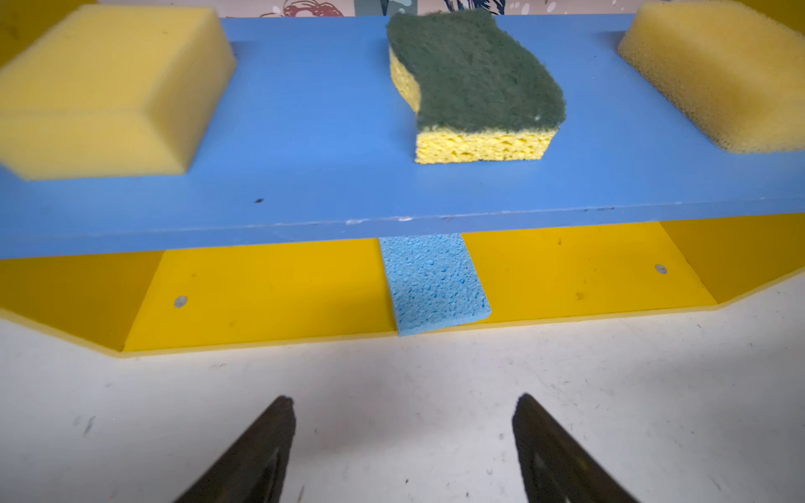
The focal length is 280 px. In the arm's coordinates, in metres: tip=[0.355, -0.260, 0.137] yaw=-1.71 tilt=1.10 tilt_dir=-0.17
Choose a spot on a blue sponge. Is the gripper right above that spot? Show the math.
Blue sponge: at (434, 283)
Where the gripper would land: (393, 436)
Offset right in the picture ≈ 0.033 m
Offset up in the picture ≈ 0.098 m
Picture right, in the arm's axes = (cos(yaw), sin(yaw)) = (cos(-1.71), sin(-1.71)) = (-0.139, -0.990)
Picture up, in the arm's axes = (-sin(yaw), cos(yaw)) = (0.990, -0.139)
Move = offset right * picture right + offset up * picture up = 0.033 * (-0.139, -0.990) + 0.098 * (0.990, -0.139) = (0.092, -0.046) m
New position = tip + move = (0.355, -0.260) + (0.092, -0.046) = (0.447, -0.306) m
Distance to move = sqrt(0.092^2 + (-0.046)^2) = 0.103 m
Lined up (within 0.02 m)? 0.103 >= 0.02, so no
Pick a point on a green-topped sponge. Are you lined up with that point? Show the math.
Green-topped sponge: at (482, 93)
Where the gripper would land: (393, 436)
Offset right in the picture ≈ 0.036 m
Offset up in the picture ≈ 0.113 m
Picture right, in the arm's axes = (cos(yaw), sin(yaw)) = (cos(-1.71), sin(-1.71)) = (-0.139, -0.990)
Picture up, in the arm's axes = (-sin(yaw), cos(yaw)) = (0.990, -0.139)
Move = offset right * picture right + offset up * picture up = 0.036 * (-0.139, -0.990) + 0.113 * (0.990, -0.139) = (0.107, -0.051) m
New position = tip + move = (0.355, -0.260) + (0.107, -0.051) = (0.462, -0.311) m
Distance to move = sqrt(0.107^2 + (-0.051)^2) = 0.119 m
Lined up (within 0.02 m)? 0.119 >= 0.02, so no
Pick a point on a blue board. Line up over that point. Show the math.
Blue board: at (308, 143)
Where the gripper would land: (393, 436)
Offset right in the picture ≈ -0.048 m
Offset up in the picture ≈ 0.108 m
Picture right, in the arm's axes = (cos(yaw), sin(yaw)) = (cos(-1.71), sin(-1.71)) = (-0.139, -0.990)
Picture up, in the arm's axes = (-sin(yaw), cos(yaw)) = (0.990, -0.139)
Move = offset right * picture right + offset up * picture up = -0.048 * (-0.139, -0.990) + 0.108 * (0.990, -0.139) = (0.114, 0.033) m
New position = tip + move = (0.355, -0.260) + (0.114, 0.033) = (0.469, -0.227) m
Distance to move = sqrt(0.114^2 + 0.033^2) = 0.119 m
Lined up before the move (within 0.02 m)? 0.119 >= 0.02, so no
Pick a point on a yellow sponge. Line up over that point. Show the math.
Yellow sponge: at (719, 58)
Where the gripper would land: (393, 436)
Offset right in the picture ≈ 0.160 m
Offset up in the picture ≈ 0.141 m
Picture right, in the arm's axes = (cos(yaw), sin(yaw)) = (cos(-1.71), sin(-1.71)) = (-0.139, -0.990)
Picture up, in the arm's axes = (-sin(yaw), cos(yaw)) = (0.990, -0.139)
Move = offset right * picture right + offset up * picture up = 0.160 * (-0.139, -0.990) + 0.141 * (0.990, -0.139) = (0.117, -0.178) m
New position = tip + move = (0.355, -0.260) + (0.117, -0.178) = (0.472, -0.438) m
Distance to move = sqrt(0.117^2 + (-0.178)^2) = 0.213 m
Lined up before the move (within 0.02 m)? 0.213 >= 0.02, so no
